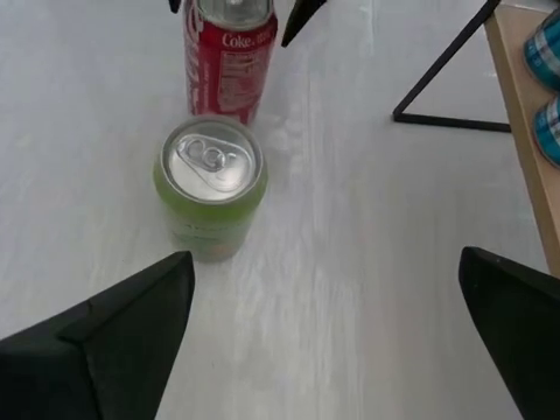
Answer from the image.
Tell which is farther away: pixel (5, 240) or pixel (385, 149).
pixel (385, 149)
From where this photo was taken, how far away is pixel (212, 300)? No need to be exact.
0.31 m
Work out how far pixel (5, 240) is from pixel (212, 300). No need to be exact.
0.17 m
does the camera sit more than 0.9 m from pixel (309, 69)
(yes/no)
no
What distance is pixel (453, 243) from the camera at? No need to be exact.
0.37 m
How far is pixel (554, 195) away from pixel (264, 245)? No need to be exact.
0.21 m
